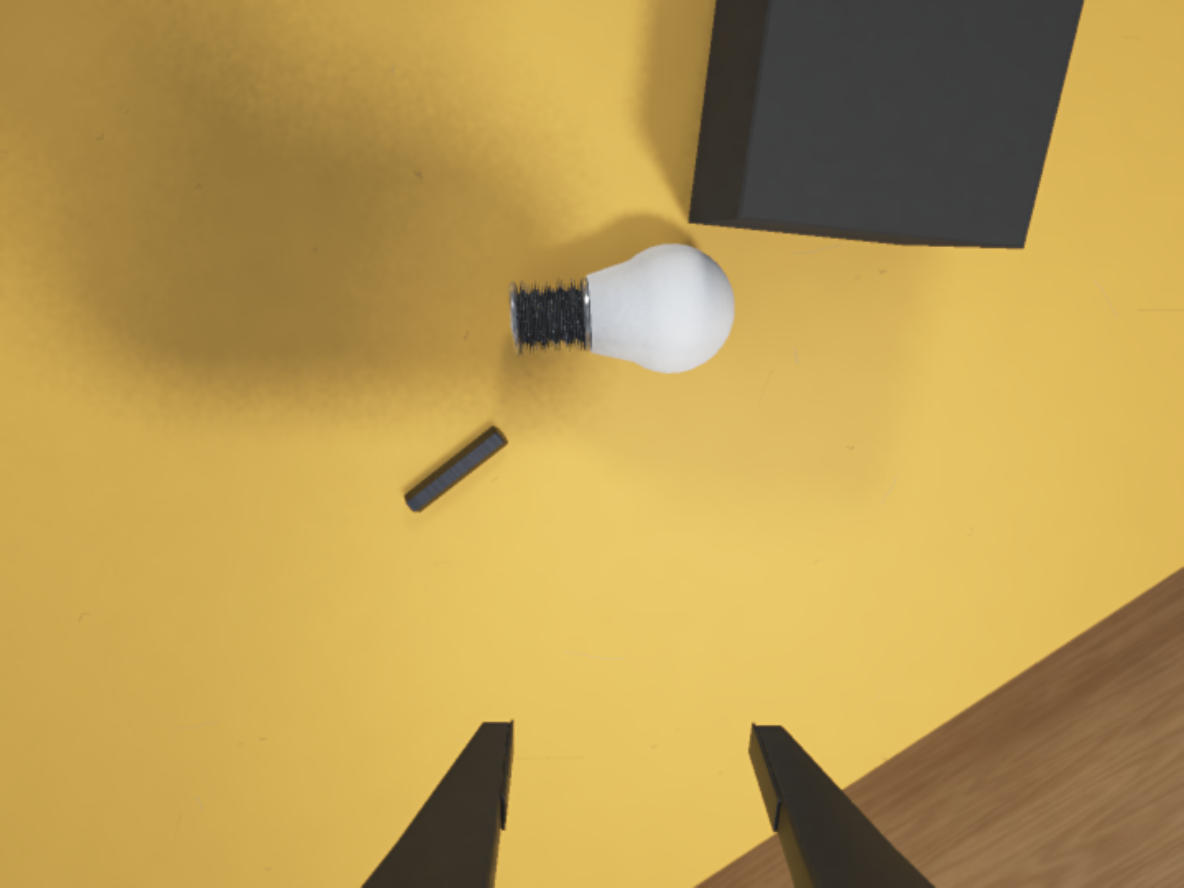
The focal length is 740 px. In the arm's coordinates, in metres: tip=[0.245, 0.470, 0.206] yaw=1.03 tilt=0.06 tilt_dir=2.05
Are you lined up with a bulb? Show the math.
Bulb: at (633, 311)
Going straight down, the gripper lands at: (593, 497)
Error right in the picture ~ 0.008 m
Error up in the picture ~ 0.076 m
Picture right, in the arm's axes = (cos(yaw), sin(yaw)) = (cos(1.03), sin(1.03)) = (0.515, 0.857)
Picture up, in the arm's axes = (-sin(yaw), cos(yaw)) = (-0.857, 0.515)
Move = error right * picture right + error up * picture up = 0.008 * (0.515, 0.857) + 0.076 * (-0.857, 0.515) = (-0.061, 0.046) m
New position = tip + move = (0.245, 0.470) + (-0.061, 0.046) = (0.184, 0.516) m
Distance to move = sqrt((-0.061)**2 + 0.046**2) = 0.076 m
Lined up (within 0.02 m)? 0.076 >= 0.02, so no
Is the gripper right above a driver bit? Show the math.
Driver bit: at (456, 469)
Going straight down, the gripper lands at: (593, 497)
Error right in the picture ~ -0.052 m
Error up in the picture ~ 0.013 m
Picture right, in the arm's axes = (cos(yaw), sin(yaw)) = (cos(1.03), sin(1.03)) = (0.515, 0.857)
Picture up, in the arm's axes = (-sin(yaw), cos(yaw)) = (-0.857, 0.515)
Move = error right * picture right + error up * picture up = -0.052 * (0.515, 0.857) + 0.013 * (-0.857, 0.515) = (-0.038, -0.038) m
New position = tip + move = (0.245, 0.470) + (-0.038, -0.038) = (0.207, 0.432) m
Distance to move = sqrt((-0.038)**2 + (-0.038)**2) = 0.054 m
Lined up (within 0.02 m)? 0.054 >= 0.02, so no
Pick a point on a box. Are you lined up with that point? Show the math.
Box: at (882, 117)
Going straight down, the gripper lands at: (593, 497)
Error right in the picture ~ 0.065 m
Error up in the picture ~ 0.130 m
Picture right, in the arm's axes = (cos(yaw), sin(yaw)) = (cos(1.03), sin(1.03)) = (0.515, 0.857)
Picture up, in the arm's axes = (-sin(yaw), cos(yaw)) = (-0.857, 0.515)
Move = error right * picture right + error up * picture up = 0.065 * (0.515, 0.857) + 0.130 * (-0.857, 0.515) = (-0.078, 0.123) m
New position = tip + move = (0.245, 0.470) + (-0.078, 0.123) = (0.167, 0.593) m
Distance to move = sqrt((-0.078)**2 + 0.123**2) = 0.146 m
Lined up (within 0.02 m)? 0.146 >= 0.02, so no
